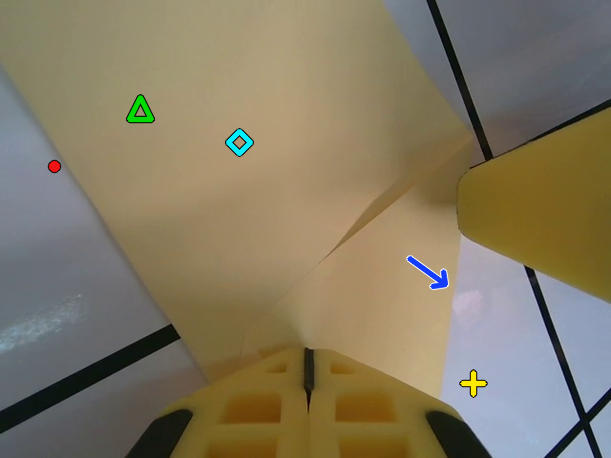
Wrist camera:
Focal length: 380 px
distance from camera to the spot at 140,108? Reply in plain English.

I'd say 8.5 cm.

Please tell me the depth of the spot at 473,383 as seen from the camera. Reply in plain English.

Its depth is about 11.8 cm.

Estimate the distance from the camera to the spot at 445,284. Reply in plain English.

11.5 cm.

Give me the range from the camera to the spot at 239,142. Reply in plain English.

The camera is 9.3 cm from the spot at 239,142.

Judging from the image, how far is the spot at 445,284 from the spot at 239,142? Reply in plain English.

Just about 7.4 cm.

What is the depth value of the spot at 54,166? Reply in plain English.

Estimated at 7.8 cm.

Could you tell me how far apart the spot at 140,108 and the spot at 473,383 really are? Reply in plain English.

12.2 cm

